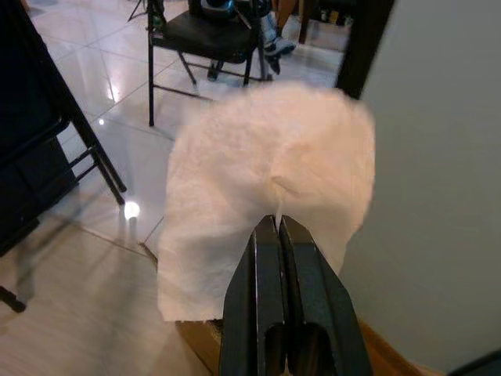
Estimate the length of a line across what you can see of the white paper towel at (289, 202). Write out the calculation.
True span: about 8.0 cm
Edges: (167, 202), (368, 202)
Apparent span = 368 - 167 = 201 px
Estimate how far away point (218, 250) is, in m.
0.115
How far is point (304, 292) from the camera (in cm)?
7.2
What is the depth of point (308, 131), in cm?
11.2
